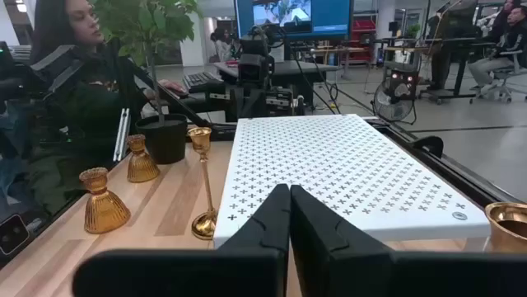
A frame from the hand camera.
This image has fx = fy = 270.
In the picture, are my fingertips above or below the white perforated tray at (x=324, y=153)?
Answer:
below
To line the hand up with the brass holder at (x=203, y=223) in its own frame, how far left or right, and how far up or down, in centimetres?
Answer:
left: 10.3, down: 19.5
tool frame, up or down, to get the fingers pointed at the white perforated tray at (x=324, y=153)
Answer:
down
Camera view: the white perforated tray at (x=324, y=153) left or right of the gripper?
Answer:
right
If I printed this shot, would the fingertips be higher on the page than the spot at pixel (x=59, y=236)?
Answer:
yes
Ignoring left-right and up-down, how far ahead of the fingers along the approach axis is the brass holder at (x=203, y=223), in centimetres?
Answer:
25.0
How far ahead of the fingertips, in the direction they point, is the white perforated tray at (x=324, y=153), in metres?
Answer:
0.212
